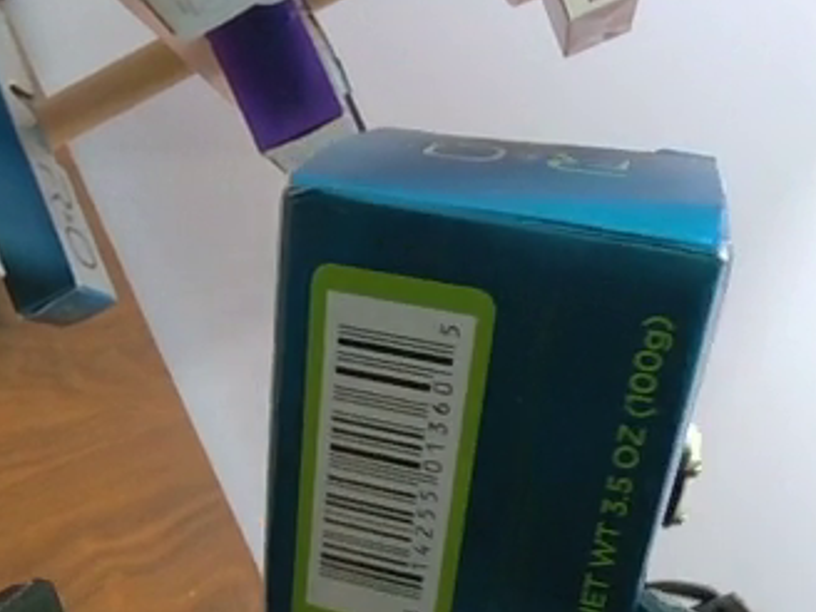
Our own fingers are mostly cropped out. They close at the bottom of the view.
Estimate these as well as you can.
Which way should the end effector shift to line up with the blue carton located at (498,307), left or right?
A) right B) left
A) right
